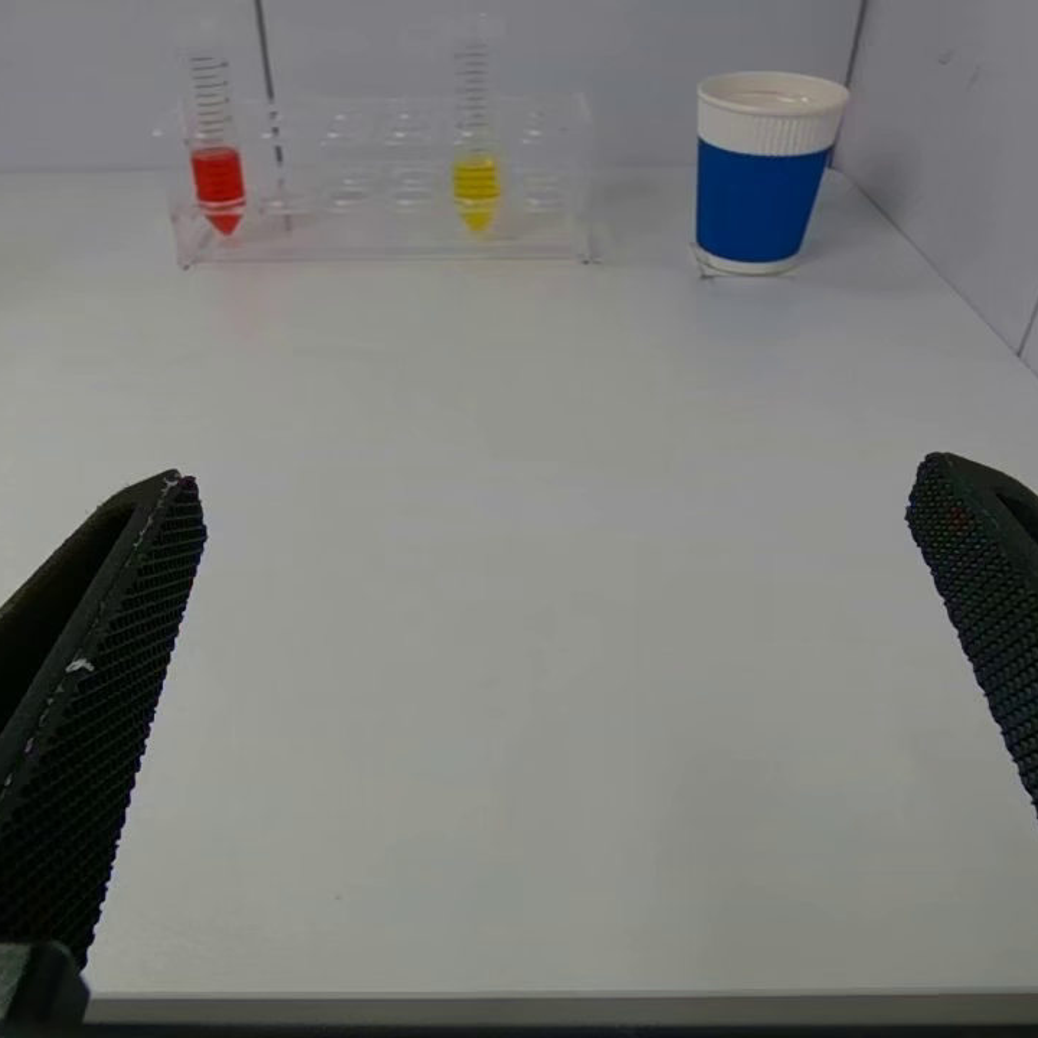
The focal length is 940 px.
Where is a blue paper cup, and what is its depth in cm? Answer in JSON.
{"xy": [769, 113], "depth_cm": 45.5}
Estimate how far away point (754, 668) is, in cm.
28.8
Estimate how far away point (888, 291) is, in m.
0.499
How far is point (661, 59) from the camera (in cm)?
63.5
